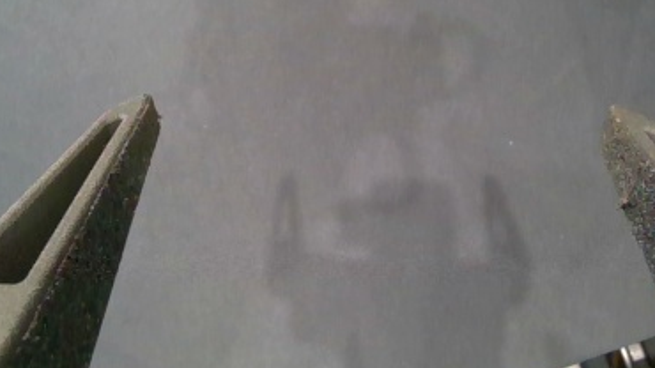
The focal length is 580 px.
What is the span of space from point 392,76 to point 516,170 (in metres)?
0.082

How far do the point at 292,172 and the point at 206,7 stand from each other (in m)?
0.104

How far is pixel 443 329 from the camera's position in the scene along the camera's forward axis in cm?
30.8

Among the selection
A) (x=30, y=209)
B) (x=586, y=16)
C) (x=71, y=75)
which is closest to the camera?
(x=30, y=209)

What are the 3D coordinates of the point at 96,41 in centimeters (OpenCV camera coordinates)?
(-13.1, -8.1, 32.0)

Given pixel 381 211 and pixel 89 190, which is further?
pixel 381 211

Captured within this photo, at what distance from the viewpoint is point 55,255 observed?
8.3 centimetres

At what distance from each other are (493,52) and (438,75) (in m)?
0.031

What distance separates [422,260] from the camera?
30.8 centimetres

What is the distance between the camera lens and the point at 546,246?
0.988ft

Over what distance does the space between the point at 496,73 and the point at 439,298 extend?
0.402 feet

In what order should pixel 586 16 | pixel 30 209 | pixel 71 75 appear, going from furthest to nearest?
pixel 71 75 → pixel 586 16 → pixel 30 209

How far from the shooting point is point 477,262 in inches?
12.00

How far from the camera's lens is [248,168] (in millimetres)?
315

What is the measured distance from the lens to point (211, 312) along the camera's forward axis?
0.319 metres

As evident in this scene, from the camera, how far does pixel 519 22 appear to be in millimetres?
298

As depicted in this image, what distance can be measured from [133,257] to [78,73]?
108 mm

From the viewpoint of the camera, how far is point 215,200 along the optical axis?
31.7cm

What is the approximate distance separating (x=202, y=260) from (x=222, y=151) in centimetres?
6.1

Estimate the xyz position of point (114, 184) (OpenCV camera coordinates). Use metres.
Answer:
(-0.037, 0.000, 0.101)

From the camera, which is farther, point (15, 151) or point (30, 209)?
point (15, 151)

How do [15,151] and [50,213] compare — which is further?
[15,151]

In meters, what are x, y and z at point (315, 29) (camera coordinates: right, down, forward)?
(-0.006, -0.085, 0.308)
